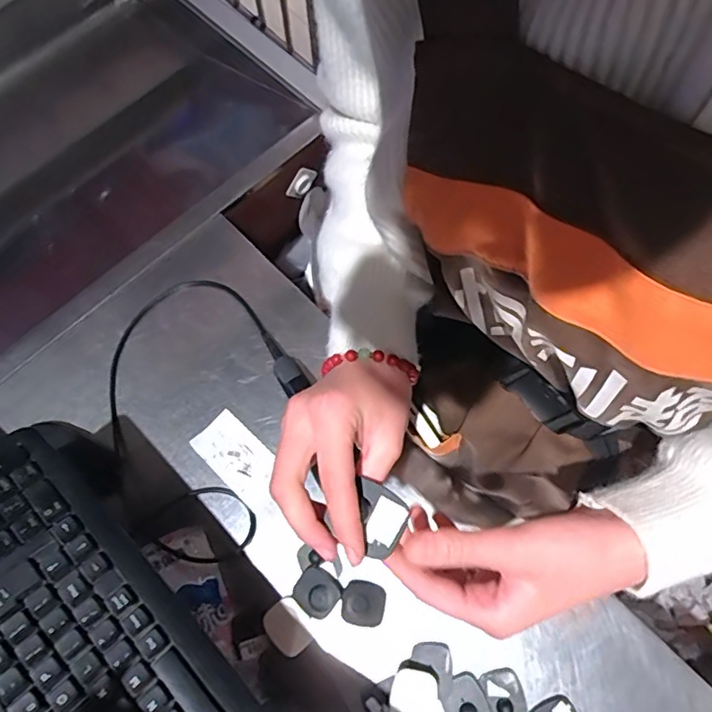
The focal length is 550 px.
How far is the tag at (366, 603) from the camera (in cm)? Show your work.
Edge pixels: (362, 580), (362, 627)
Actual span: about 4.5 cm
Span in pixels = 627 - 580 = 47 px
Depth = focal length * actual span / span in pixels = 550 * 4.5 / 47 = 52.7 cm
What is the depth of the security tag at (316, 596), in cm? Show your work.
Edge pixels: (300, 576), (334, 607)
Actual span: about 4.5 cm
Span in pixels = sqrt((334 - 300)^2 + (607 - 576)^2) = 46 px
Depth = focal length * actual span / span in pixels = 550 * 4.5 / 46 = 53.8 cm
